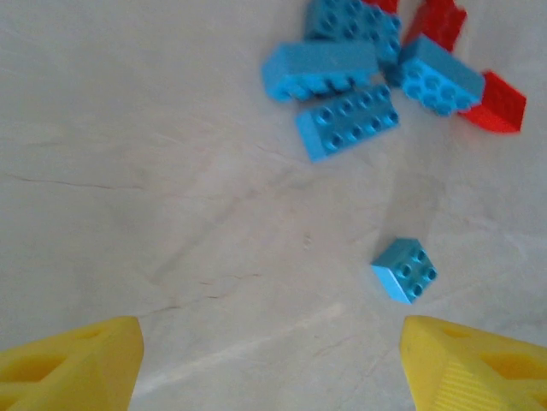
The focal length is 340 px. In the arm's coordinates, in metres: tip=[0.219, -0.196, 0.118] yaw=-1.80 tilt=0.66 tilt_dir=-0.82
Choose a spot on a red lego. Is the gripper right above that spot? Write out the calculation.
Red lego: pixel (500, 111)
Going straight down, the gripper lands at: (196, 284)
Error right in the picture: about 0.226 m
Error up in the picture: about 0.119 m
Picture right, in the arm's axes = (cos(yaw), sin(yaw)) = (cos(-1.80), sin(-1.80)) = (-0.227, -0.974)
Picture up, in the arm's axes = (-sin(yaw), cos(yaw)) = (0.974, -0.227)
Move = error right * picture right + error up * picture up = 0.226 * (-0.227, -0.974) + 0.119 * (0.974, -0.227) = (0.065, -0.247) m
Target = tip + move = (0.219, -0.196) + (0.065, -0.247) = (0.284, -0.443) m
Distance to move = sqrt(0.065^2 + (-0.247)^2) = 0.255 m
Lined up (within 0.02 m)? 0.255 >= 0.02, so no
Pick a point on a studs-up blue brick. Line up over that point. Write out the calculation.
Studs-up blue brick: pixel (405, 270)
Going straight down, the gripper lands at: (196, 284)
Error right in the picture: about 0.133 m
Error up in the picture: about 0.003 m
Picture right, in the arm's axes = (cos(yaw), sin(yaw)) = (cos(-1.80), sin(-1.80)) = (-0.227, -0.974)
Picture up, in the arm's axes = (-sin(yaw), cos(yaw)) = (0.974, -0.227)
Move = error right * picture right + error up * picture up = 0.133 * (-0.227, -0.974) + 0.003 * (0.974, -0.227) = (-0.027, -0.130) m
Target = tip + move = (0.219, -0.196) + (-0.027, -0.130) = (0.192, -0.326) m
Distance to move = sqrt((-0.027)^2 + (-0.130)^2) = 0.133 m
Already lined up (within 0.02 m)? 0.133 >= 0.02, so no
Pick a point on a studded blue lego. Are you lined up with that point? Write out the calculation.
Studded blue lego: pixel (338, 20)
Going straight down, the gripper lands at: (196, 284)
Error right in the picture: about 0.079 m
Error up in the picture: about 0.157 m
Picture right, in the arm's axes = (cos(yaw), sin(yaw)) = (cos(-1.80), sin(-1.80)) = (-0.227, -0.974)
Picture up, in the arm's axes = (-sin(yaw), cos(yaw)) = (0.974, -0.227)
Move = error right * picture right + error up * picture up = 0.079 * (-0.227, -0.974) + 0.157 * (0.974, -0.227) = (0.135, -0.113) m
Target = tip + move = (0.219, -0.196) + (0.135, -0.113) = (0.354, -0.309) m
Distance to move = sqrt(0.135^2 + (-0.113)^2) = 0.176 m
Lined up (within 0.02 m)? 0.176 >= 0.02, so no
